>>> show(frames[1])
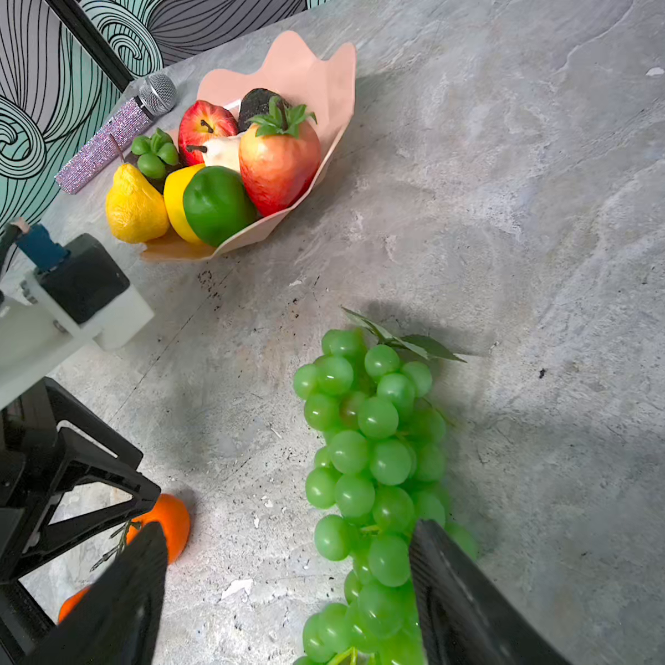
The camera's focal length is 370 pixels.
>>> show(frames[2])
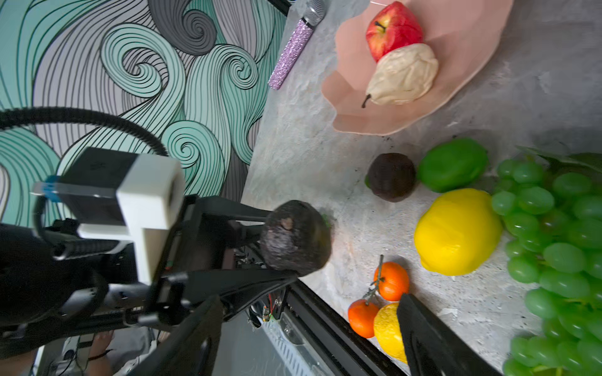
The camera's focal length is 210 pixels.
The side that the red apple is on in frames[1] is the left.
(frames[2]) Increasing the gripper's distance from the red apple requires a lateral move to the left.
